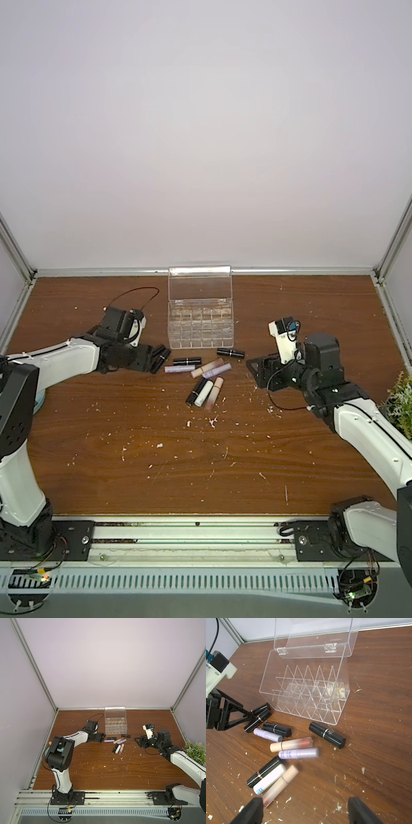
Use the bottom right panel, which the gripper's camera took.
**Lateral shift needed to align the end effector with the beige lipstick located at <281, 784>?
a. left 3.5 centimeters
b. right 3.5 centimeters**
a

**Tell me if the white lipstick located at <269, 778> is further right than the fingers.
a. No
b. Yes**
a

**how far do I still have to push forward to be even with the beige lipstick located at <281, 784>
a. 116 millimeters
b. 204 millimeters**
a

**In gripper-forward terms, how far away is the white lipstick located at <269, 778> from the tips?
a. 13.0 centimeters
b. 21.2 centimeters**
a

